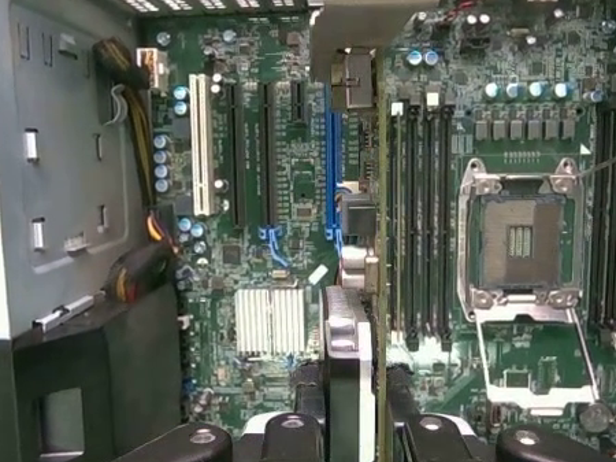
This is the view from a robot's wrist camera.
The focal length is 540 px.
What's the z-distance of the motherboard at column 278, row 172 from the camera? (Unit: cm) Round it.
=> Around 34 centimetres.
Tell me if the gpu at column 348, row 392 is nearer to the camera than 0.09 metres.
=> no
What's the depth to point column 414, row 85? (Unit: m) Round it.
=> Maybe 0.33 metres.
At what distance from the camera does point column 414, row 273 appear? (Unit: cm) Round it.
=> 34 centimetres from the camera.
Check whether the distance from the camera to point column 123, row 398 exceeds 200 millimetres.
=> yes
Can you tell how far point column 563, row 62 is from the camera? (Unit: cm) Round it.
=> Close to 32 centimetres.
